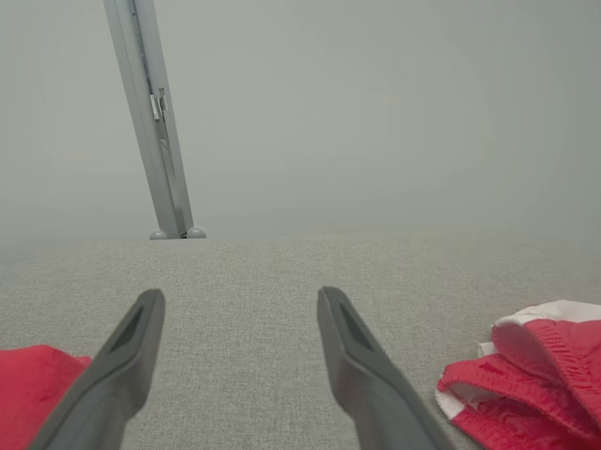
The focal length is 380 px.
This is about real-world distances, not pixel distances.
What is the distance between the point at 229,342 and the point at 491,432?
0.167 metres

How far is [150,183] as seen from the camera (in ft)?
2.312

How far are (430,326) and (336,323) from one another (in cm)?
23.1

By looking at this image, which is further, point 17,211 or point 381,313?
point 17,211

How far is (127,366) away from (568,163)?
2.526ft

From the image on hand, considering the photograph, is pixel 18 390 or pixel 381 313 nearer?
pixel 18 390

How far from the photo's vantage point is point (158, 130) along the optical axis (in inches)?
26.31

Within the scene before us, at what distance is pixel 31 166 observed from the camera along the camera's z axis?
677 mm

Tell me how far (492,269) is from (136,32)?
1.967 feet

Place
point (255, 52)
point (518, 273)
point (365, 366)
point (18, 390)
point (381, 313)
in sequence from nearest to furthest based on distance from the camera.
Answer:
point (365, 366)
point (18, 390)
point (381, 313)
point (518, 273)
point (255, 52)

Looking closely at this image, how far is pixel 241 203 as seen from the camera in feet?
2.393

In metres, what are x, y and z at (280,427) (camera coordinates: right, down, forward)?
(-0.011, 0.117, 0.211)

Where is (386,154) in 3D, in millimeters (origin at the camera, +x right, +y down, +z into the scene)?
(139, -115, 681)

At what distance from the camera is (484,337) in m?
0.288

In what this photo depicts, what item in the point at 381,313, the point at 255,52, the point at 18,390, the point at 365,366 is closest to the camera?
the point at 365,366

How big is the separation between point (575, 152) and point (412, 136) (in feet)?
0.820

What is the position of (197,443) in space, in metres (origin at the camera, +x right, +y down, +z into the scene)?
(-0.057, 0.124, 0.198)

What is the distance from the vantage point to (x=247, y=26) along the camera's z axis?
597 mm

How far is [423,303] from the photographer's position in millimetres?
322

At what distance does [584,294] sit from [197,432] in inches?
13.04

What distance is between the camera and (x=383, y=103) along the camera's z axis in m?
0.644

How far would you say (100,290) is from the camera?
1.092ft

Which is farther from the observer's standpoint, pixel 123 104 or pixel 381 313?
pixel 123 104
